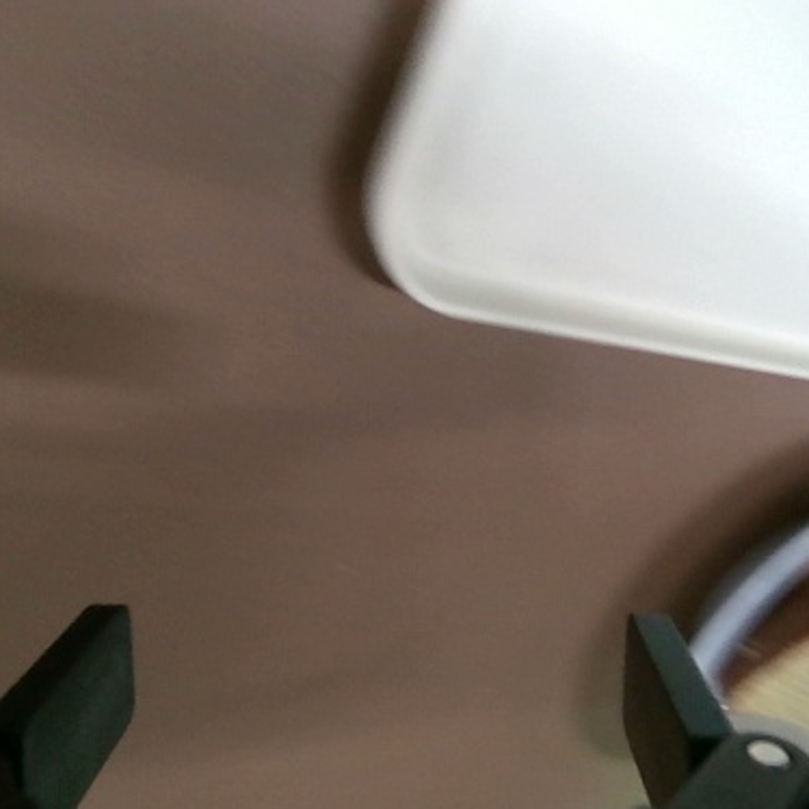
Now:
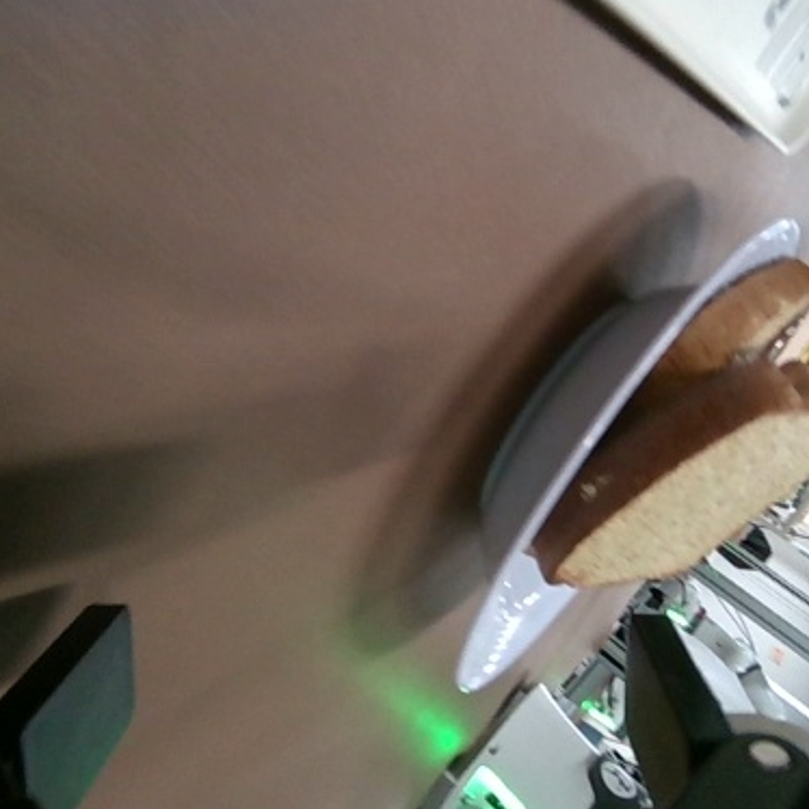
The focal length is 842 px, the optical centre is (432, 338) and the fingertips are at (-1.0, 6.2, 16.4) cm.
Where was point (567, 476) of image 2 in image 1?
[723, 637]
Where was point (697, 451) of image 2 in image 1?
out of view
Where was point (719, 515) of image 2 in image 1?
out of view
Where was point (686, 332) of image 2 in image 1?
out of view
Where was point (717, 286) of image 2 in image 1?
out of view
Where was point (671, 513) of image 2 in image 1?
out of view
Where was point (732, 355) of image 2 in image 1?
out of view
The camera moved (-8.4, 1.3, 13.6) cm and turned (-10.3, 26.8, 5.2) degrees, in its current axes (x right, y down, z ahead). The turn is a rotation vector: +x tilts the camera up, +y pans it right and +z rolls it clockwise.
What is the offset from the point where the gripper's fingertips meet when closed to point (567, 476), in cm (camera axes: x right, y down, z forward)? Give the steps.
Same point in image 1: (723, 637)
Lens distortion: small
Corrected for the turn = (723, 637) rotated by (10.3, -26.8, -5.2) degrees = (331, 455)
Shift in x = 331 - 567 = -236 px
Pixels from centre = 331 - 432 = -101 px
Depth = (focal length * move right - pixels from centre * move ahead) / shift = (842 * (-8.4) - (-101) * 13.6) / (-236) = (-7072.8 - (-1373.6)) / (-236) = -5699.2 / (-236) = 24.1 cm
Right of the camera = (x - centre x) * depth / focal length = (567 - 432) * 24.1 / 842 = 3.9 cm
Down from the camera = (y - centre y) * depth / focal length = (476 - 338) * 24.1 / 842 = 3.9 cm
Offset = (right, down, depth) - fingertips = (3.9, 3.9, 24.1) - (-1.0, 6.2, 16.4) = (4.9, -2.3, 7.7) cm
Is that point where the fingertips would close? no
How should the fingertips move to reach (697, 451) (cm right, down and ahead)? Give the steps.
Same point in image 1: out of view, so can't triangulate
Depth by eye ~ 24.8 cm
Right of the camera = (x - centre x) * depth / focal length = (697 - 432) * 24.8 / 842 = 7.8 cm
Down from the camera = (y - centre y) * depth / focal length = (451 - 338) * 24.8 / 842 = 3.3 cm
Offset = (right, down, depth) - fingertips = (7.8, 3.3, 24.8) - (-1.0, 6.2, 16.4) = (8.8, -2.9, 8.4) cm
Is that point where the fingertips would close? no
